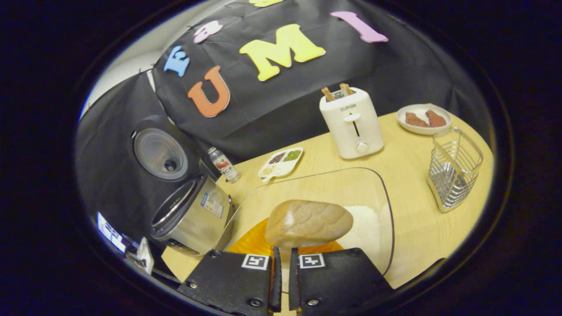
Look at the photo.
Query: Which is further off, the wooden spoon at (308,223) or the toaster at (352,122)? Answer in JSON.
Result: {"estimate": "toaster"}
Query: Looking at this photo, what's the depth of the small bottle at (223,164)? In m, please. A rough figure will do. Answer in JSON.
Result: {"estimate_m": 0.55}
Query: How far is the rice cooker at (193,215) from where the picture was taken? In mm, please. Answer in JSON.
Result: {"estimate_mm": 208}
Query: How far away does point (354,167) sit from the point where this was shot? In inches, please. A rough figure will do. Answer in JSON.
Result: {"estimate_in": 13}
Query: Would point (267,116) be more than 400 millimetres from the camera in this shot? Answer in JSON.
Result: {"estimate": true}
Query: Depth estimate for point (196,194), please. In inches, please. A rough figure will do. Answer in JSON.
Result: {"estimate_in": 10}
